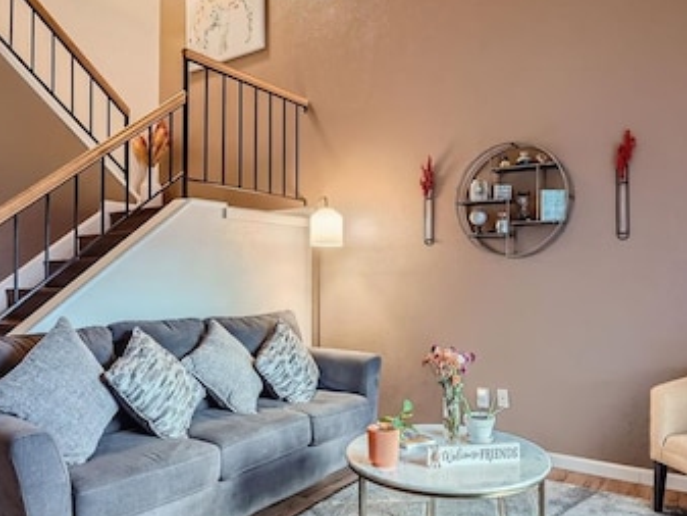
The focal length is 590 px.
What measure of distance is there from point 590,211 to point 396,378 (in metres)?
1.75

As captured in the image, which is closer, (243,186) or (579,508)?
(579,508)

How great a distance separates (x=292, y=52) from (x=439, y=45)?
4.50 ft

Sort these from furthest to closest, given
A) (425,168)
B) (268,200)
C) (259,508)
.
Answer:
(268,200)
(425,168)
(259,508)

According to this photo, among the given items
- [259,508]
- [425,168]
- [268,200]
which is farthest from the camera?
[268,200]

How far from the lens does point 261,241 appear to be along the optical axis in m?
4.19

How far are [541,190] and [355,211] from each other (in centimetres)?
143

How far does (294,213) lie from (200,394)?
1854 millimetres

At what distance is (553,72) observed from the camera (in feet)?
11.6

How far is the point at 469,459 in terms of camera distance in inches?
89.5

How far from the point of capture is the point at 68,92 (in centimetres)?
522

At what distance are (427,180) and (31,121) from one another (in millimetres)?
2706

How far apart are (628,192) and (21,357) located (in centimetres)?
317

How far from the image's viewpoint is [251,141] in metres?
5.07

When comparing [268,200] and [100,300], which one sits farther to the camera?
[268,200]

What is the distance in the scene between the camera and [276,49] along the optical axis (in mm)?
4975

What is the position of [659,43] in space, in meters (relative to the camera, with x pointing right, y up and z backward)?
(1.76, 1.18, -3.20)

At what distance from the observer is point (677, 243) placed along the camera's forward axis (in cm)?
315

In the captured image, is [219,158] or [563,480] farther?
[219,158]

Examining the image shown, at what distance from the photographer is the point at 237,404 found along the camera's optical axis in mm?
3116

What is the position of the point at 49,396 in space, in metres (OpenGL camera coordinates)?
(-1.14, -0.54, -2.38)

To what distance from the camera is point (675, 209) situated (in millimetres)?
3155

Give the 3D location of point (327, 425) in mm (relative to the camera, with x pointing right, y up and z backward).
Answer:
(-80, -902, -3193)
